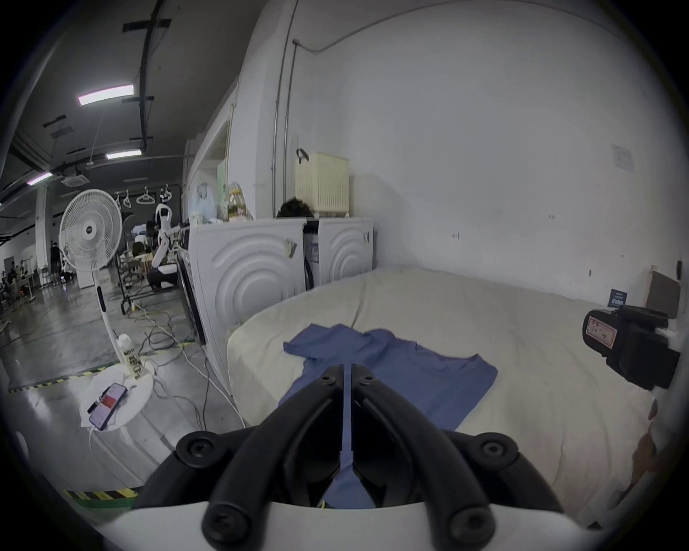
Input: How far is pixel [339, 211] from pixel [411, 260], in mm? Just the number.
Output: 665
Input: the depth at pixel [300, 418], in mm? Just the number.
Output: 62
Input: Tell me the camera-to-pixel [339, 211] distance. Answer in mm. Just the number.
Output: 1532
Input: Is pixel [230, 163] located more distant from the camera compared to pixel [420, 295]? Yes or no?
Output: Yes.
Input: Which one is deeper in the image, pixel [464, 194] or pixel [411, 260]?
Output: pixel [411, 260]
